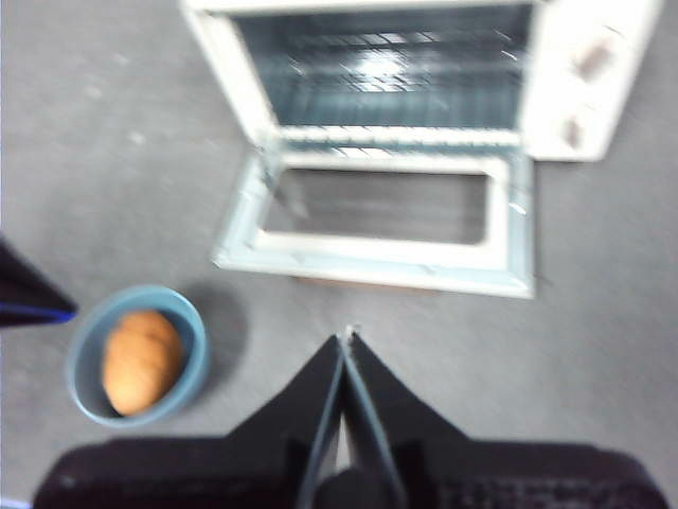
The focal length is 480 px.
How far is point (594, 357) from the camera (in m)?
0.401
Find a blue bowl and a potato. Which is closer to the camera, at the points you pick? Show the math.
Blue bowl: at (192, 355), depth ≈ 44.9 cm
Potato: at (141, 362), depth ≈ 40.3 cm
Comparison: 40.3 < 44.9
Closer: potato
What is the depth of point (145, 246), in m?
0.536
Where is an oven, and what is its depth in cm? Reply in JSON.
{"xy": [593, 64], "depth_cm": 36.6}
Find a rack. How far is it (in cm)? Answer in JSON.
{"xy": [392, 89], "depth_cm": 49.0}
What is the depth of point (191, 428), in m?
0.429
